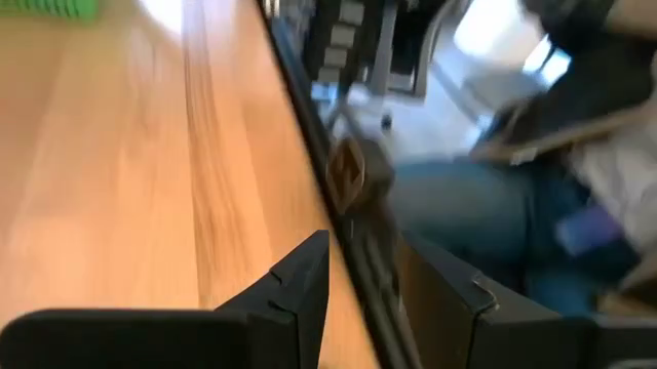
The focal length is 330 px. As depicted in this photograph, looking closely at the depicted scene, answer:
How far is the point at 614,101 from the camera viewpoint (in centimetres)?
51.0

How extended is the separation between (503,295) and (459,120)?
222.6 cm

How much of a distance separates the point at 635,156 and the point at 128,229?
2.230 ft

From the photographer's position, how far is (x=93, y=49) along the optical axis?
29.5 centimetres

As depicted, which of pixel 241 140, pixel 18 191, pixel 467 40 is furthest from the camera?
pixel 467 40

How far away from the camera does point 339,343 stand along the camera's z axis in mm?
199

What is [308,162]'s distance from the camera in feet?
0.949

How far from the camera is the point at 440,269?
77 millimetres

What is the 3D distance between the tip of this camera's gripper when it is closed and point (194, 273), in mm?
132

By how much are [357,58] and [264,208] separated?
0.497 m

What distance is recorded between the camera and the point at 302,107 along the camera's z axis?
12.92 inches

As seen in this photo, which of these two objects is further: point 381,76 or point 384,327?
point 381,76

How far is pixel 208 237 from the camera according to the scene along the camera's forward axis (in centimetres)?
21.6

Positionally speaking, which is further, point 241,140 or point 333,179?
point 241,140

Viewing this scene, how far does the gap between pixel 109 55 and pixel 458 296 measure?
1.150 ft

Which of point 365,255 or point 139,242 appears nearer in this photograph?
point 139,242

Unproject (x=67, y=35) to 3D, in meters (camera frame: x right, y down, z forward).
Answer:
(-0.237, -0.137, 0.295)

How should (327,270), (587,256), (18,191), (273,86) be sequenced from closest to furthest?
(327,270)
(18,191)
(273,86)
(587,256)

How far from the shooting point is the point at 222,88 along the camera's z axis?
316 mm

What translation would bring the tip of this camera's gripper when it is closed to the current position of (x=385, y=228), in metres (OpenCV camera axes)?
(0.026, 0.008, 0.114)

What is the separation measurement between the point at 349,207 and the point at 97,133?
7.52 inches

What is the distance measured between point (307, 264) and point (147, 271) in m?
0.154

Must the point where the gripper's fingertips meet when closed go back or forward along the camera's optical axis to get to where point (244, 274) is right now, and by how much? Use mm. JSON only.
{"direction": "forward", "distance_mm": 98}

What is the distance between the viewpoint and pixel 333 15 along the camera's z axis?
1.871ft

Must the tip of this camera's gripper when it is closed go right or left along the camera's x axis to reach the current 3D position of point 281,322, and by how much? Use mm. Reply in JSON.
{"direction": "left", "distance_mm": 17}

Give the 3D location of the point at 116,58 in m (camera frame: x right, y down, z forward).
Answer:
(-0.194, -0.116, 0.296)

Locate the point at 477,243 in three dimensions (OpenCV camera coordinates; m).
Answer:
(0.287, 0.110, 0.651)
